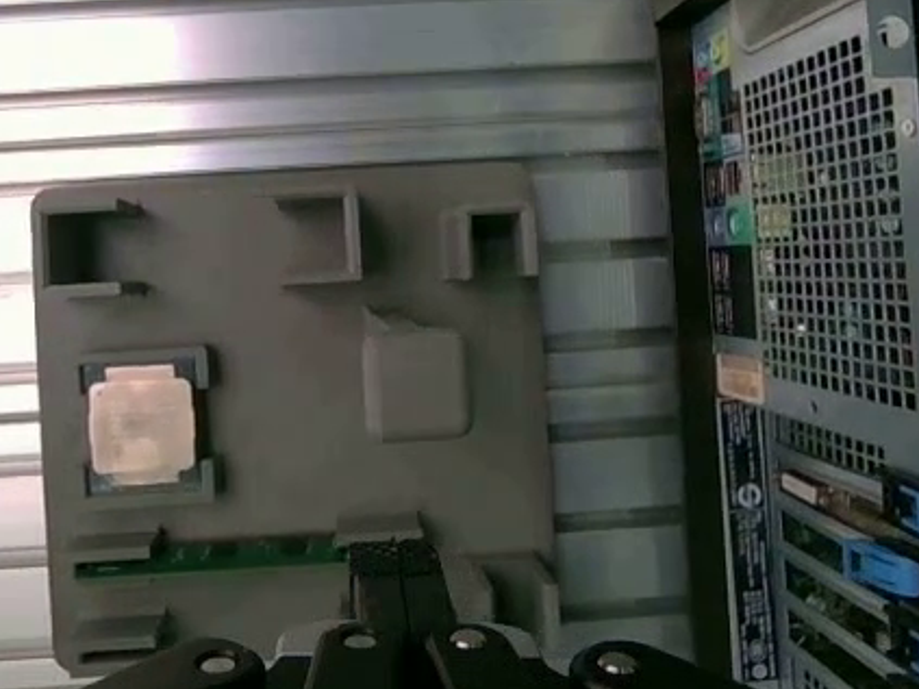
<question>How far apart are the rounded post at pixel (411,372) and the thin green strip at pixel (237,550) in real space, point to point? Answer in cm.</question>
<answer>About 16.6cm, straight-line.</answer>
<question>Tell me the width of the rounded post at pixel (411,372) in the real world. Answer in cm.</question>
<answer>2.8cm, roughly.</answer>
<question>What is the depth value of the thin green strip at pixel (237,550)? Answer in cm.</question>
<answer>Maybe 35.7cm.</answer>
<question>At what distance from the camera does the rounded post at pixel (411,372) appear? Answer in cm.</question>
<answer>It's about 23.4cm away.</answer>
